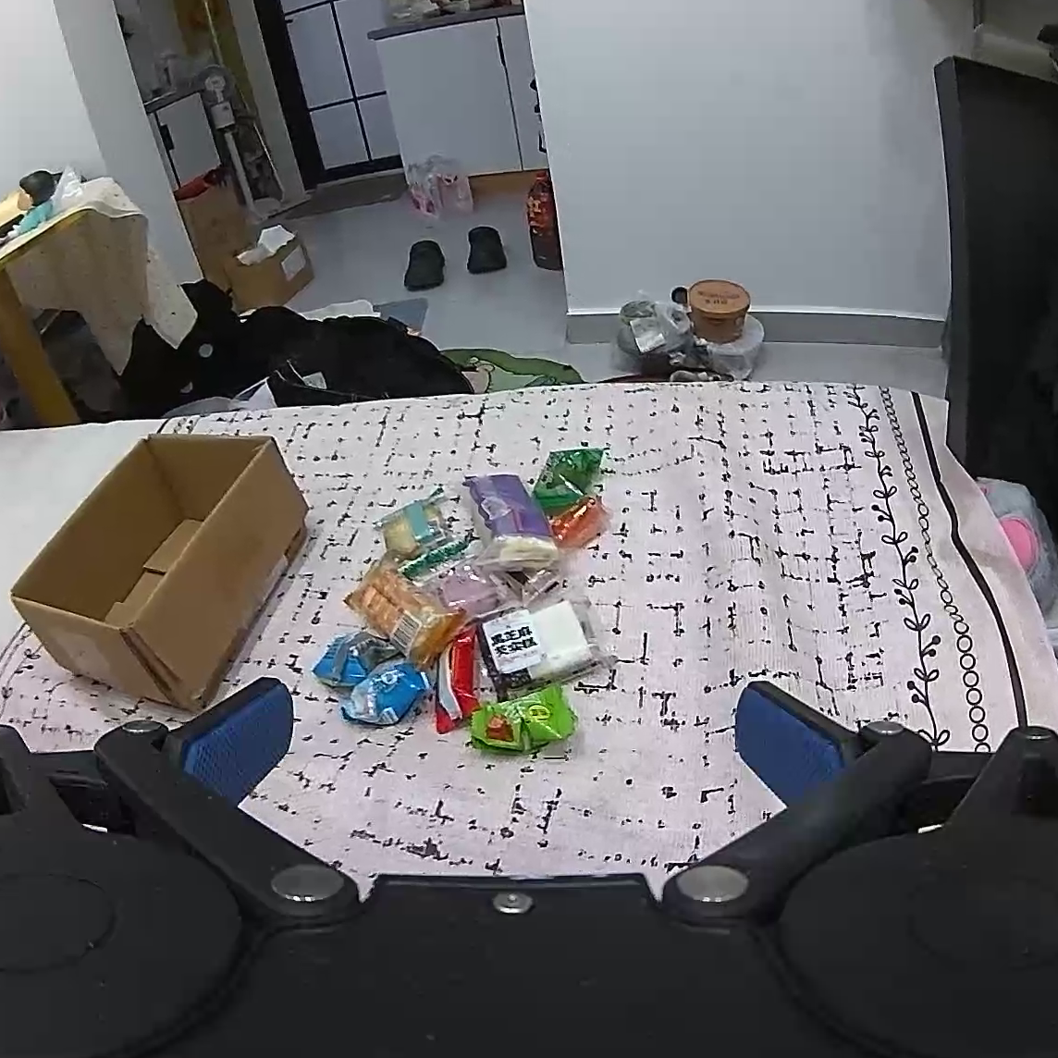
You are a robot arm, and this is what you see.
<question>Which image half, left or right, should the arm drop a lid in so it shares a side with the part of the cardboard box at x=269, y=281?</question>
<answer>left</answer>
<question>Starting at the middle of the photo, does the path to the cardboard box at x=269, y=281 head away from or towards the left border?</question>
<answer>towards</answer>
